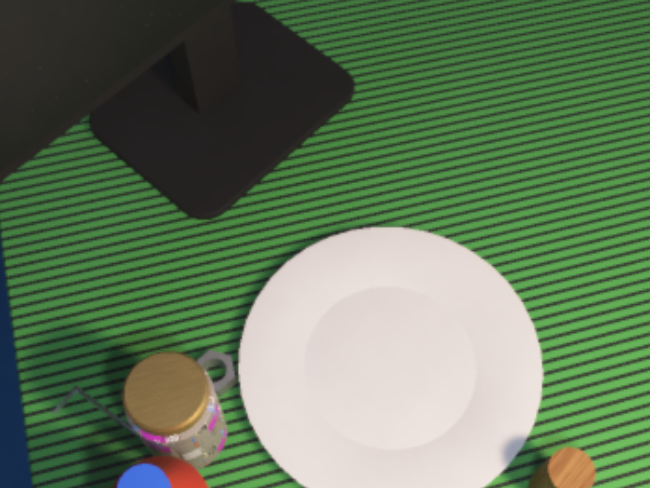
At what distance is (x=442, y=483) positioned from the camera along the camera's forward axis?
0.649 meters

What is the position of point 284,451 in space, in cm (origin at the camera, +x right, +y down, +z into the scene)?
(-3.2, 16.4, 65.9)

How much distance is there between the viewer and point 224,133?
808 mm

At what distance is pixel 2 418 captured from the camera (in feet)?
4.928

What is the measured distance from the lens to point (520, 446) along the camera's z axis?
0.660m

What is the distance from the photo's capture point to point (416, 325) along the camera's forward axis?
2.369 ft

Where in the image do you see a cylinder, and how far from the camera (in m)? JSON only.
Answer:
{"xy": [561, 479], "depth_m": 0.598}

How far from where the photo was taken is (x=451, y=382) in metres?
0.697

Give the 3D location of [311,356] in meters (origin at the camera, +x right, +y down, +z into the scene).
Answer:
(-0.011, 0.095, 0.708)

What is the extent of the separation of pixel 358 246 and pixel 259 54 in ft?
0.777

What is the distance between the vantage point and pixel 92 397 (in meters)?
0.692

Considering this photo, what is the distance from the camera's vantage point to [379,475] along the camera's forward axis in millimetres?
653

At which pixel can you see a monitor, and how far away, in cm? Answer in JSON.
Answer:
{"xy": [53, 8], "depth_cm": 57.9}
